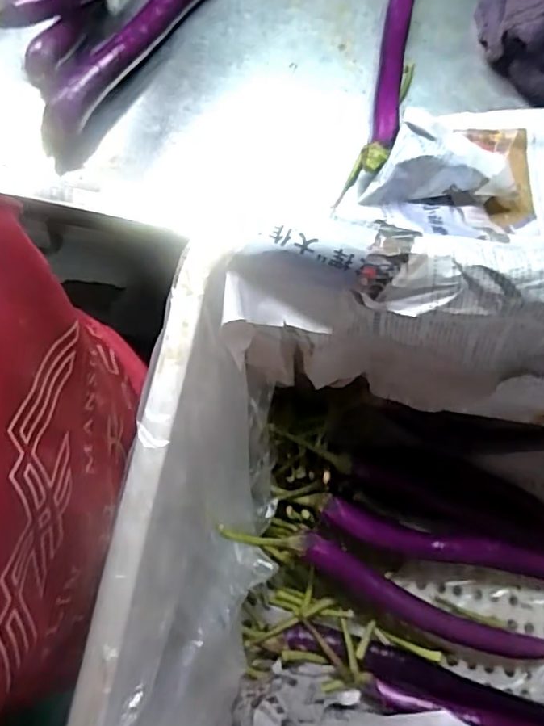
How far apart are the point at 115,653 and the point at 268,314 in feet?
0.735

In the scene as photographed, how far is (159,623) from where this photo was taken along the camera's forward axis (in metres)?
0.358

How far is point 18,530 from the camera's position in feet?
0.748

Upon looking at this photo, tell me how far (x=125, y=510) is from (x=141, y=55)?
0.411 meters

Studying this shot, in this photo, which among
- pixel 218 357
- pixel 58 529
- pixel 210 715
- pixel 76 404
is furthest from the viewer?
pixel 210 715

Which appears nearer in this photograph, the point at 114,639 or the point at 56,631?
the point at 56,631

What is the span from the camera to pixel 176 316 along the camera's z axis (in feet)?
1.179

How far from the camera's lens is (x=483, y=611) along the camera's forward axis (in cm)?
59.9

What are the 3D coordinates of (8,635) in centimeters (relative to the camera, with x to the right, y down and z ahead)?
(-9.8, 10.1, 22.4)

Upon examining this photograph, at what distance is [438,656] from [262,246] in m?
0.474

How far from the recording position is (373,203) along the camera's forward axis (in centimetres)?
46.3

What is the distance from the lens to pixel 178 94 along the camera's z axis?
1.696 ft

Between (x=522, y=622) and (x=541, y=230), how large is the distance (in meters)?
0.413

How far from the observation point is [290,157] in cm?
49.8

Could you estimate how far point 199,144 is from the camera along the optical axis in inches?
19.94

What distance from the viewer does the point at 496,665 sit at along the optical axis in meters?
0.591

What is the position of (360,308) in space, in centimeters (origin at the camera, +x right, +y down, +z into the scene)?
(6.8, -4.2, 42.3)

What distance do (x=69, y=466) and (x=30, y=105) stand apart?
0.393 m

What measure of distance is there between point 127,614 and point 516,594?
0.447 meters

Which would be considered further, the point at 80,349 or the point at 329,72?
the point at 329,72

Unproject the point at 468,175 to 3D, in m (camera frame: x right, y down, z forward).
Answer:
(0.164, -0.157, 0.447)

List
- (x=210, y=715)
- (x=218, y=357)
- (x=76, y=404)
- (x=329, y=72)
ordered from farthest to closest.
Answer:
(x=329, y=72) > (x=210, y=715) > (x=218, y=357) > (x=76, y=404)

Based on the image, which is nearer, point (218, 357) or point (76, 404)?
point (76, 404)
